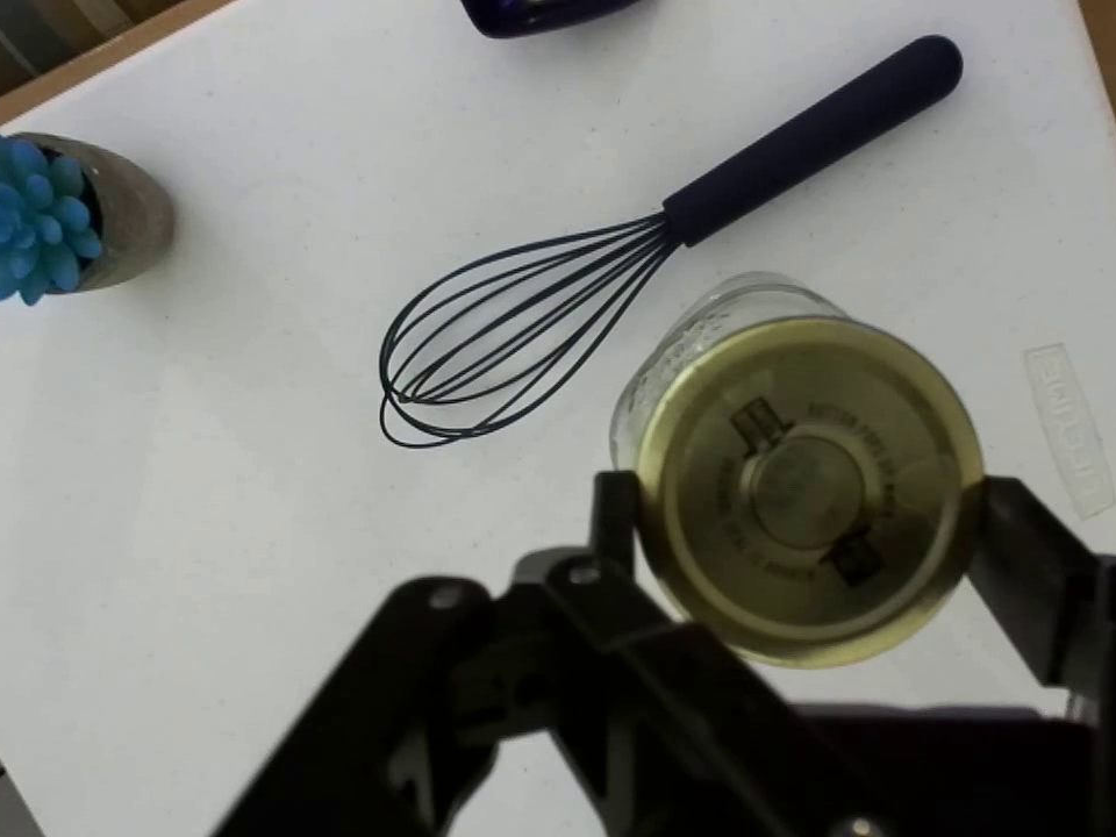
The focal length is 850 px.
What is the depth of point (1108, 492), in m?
0.36
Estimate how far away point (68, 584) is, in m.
0.43
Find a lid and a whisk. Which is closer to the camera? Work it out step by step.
Lid: at (809, 460), depth: about 15.7 cm
Whisk: at (503, 327), depth: about 37.5 cm
Comparison: 15.7 < 37.5
Closer to the camera: lid
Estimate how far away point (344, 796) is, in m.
0.08
